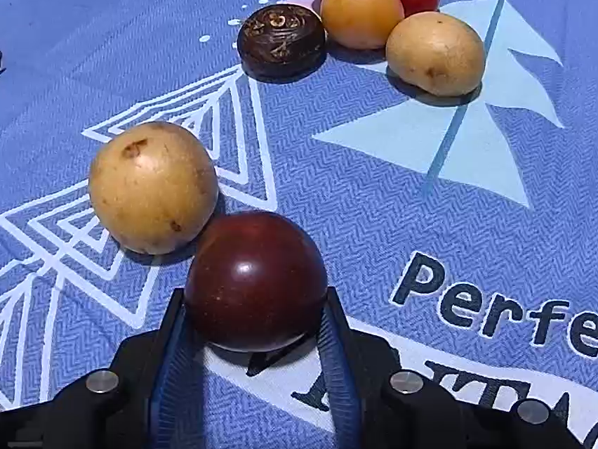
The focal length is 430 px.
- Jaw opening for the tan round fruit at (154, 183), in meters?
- From the image, the width of the tan round fruit at (154, 183) is estimated at 0.041 metres.
